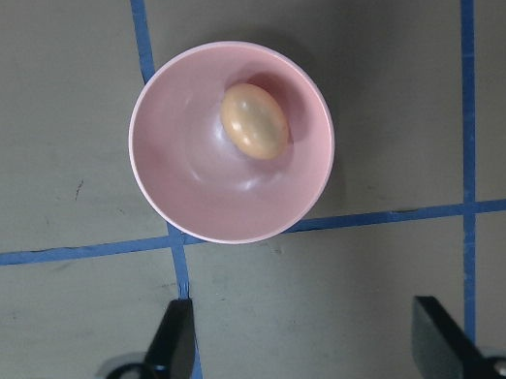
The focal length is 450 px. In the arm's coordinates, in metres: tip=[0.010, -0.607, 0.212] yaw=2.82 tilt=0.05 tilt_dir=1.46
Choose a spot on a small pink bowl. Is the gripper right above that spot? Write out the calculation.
Small pink bowl: at (225, 197)
Where the gripper would land: (281, 198)
Offset right in the picture ≈ -0.043 m
Offset up in the picture ≈ -0.002 m
Picture right, in the arm's axes = (cos(yaw), sin(yaw)) = (cos(2.82), sin(2.82)) = (-0.949, 0.316)
Picture up, in the arm's axes = (-sin(yaw), cos(yaw)) = (-0.316, -0.949)
Move = offset right · picture right + offset up · picture up = -0.043 · (-0.949, 0.316) + (-0.002) · (-0.316, -0.949) = (0.041, -0.012) m
Target = tip + move = (0.010, -0.607) + (0.041, -0.012) = (0.051, -0.619) m
Length of the move = √(0.041² + (-0.012)²) = 0.043 m
Lined up (within 0.02 m)? 0.043 ≥ 0.02, so no
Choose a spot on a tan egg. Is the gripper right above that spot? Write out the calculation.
Tan egg: at (255, 124)
Where the gripper would land: (281, 198)
Offset right in the picture ≈ -0.018 m
Offset up in the picture ≈ 0.054 m
Picture right, in the arm's axes = (cos(yaw), sin(yaw)) = (cos(2.82), sin(2.82)) = (-0.949, 0.316)
Picture up, in the arm's axes = (-sin(yaw), cos(yaw)) = (-0.316, -0.949)
Move = offset right · picture right + offset up · picture up = -0.018 · (-0.949, 0.316) + 0.054 · (-0.316, -0.949) = (0.000, -0.057) m
Target = tip + move = (0.010, -0.607) + (0.000, -0.057) = (0.010, -0.664) m
Length of the move = √(0.000² + (-0.057)²) = 0.057 m
Lined up (within 0.02 m)? 0.057 ≥ 0.02, so no
